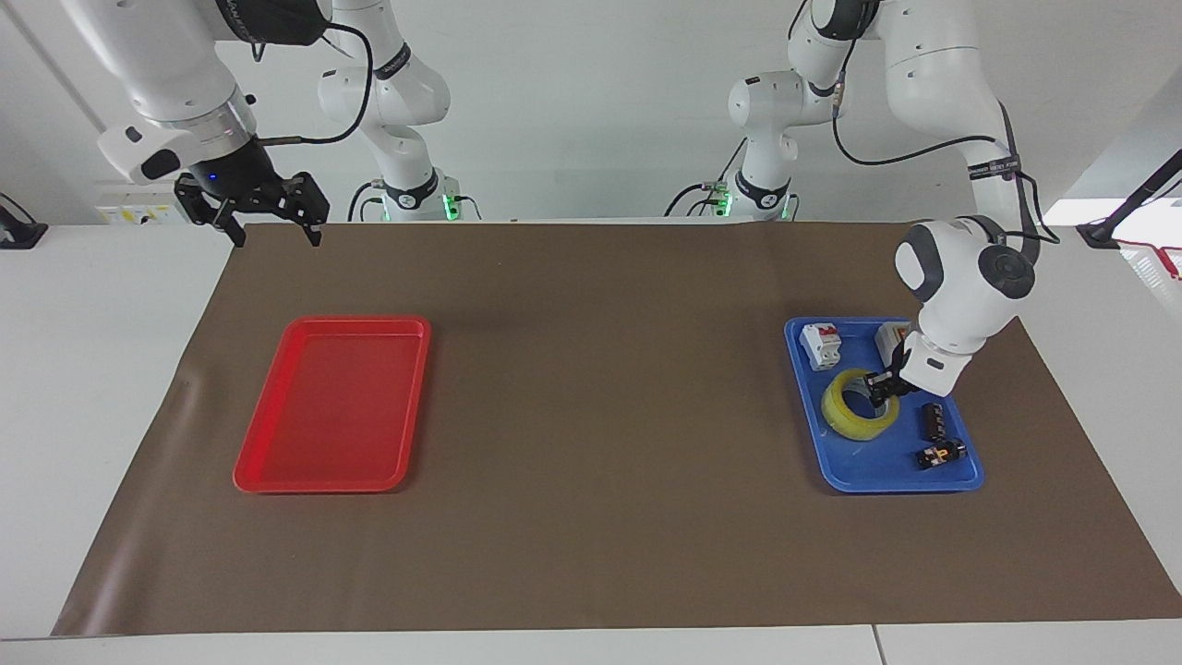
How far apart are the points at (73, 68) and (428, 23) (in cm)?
98.4
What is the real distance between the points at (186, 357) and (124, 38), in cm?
74.3
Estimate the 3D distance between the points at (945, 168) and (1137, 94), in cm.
161.1
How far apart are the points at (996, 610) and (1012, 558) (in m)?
0.088
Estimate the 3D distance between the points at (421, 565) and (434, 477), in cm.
13.3
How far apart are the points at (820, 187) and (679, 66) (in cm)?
72.6
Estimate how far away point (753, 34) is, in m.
1.548
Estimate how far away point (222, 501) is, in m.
0.875
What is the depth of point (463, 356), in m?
1.040
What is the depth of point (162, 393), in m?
0.981
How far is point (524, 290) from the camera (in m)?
1.137
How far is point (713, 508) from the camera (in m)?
0.884
